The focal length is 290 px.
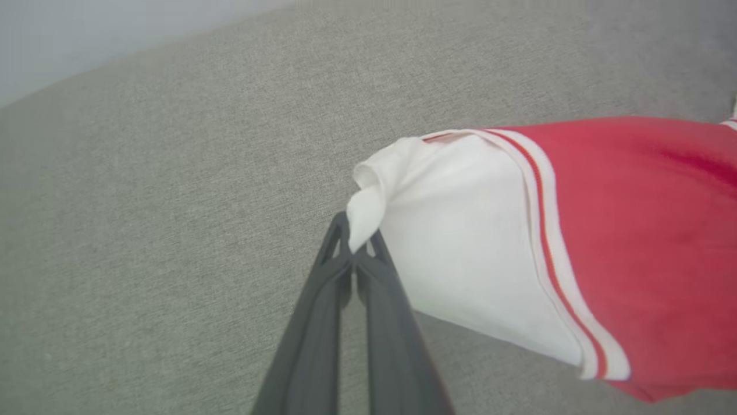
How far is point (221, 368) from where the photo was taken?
16.1 cm

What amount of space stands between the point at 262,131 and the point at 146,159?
9.2 cm

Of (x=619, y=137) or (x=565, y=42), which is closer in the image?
(x=619, y=137)

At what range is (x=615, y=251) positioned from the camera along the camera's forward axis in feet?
0.525

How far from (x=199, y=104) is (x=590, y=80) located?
0.316m

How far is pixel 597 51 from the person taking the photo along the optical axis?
0.228m

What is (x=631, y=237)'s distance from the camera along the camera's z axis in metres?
0.164

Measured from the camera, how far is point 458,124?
0.678 feet

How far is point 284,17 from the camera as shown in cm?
27.1

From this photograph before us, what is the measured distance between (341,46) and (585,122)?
0.657 ft

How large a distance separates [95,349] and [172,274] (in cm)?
6.3

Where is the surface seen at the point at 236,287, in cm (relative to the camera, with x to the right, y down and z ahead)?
(-8.1, 4.9, 17.5)

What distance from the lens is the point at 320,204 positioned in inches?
7.49

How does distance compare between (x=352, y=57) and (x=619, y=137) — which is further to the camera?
(x=352, y=57)

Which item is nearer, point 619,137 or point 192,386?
point 192,386

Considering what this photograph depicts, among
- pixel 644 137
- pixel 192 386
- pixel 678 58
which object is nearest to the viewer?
pixel 192 386

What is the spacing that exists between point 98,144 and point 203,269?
0.512 feet

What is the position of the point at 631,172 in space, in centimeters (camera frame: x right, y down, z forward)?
(17.0, -2.2, 17.8)

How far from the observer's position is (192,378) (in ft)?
0.525

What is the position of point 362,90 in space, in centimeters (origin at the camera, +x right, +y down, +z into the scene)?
(-0.5, -9.3, 22.3)

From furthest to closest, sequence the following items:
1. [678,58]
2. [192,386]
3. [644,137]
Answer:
[678,58] → [644,137] → [192,386]

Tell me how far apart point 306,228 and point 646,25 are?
1.147 ft

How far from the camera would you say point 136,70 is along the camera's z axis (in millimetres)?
259
